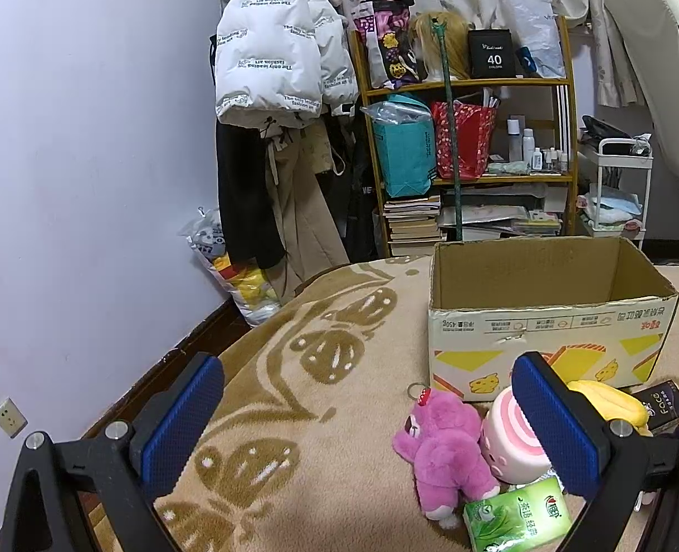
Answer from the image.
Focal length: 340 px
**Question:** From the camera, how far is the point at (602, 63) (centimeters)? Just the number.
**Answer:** 75.9

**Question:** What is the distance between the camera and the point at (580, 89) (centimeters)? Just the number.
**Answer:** 91.1

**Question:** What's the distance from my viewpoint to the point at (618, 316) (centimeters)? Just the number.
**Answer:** 21.0

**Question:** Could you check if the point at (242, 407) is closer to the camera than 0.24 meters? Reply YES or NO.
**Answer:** NO

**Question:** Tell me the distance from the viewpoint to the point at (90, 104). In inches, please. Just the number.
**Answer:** 28.0

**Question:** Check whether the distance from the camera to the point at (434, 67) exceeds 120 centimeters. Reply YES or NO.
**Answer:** NO

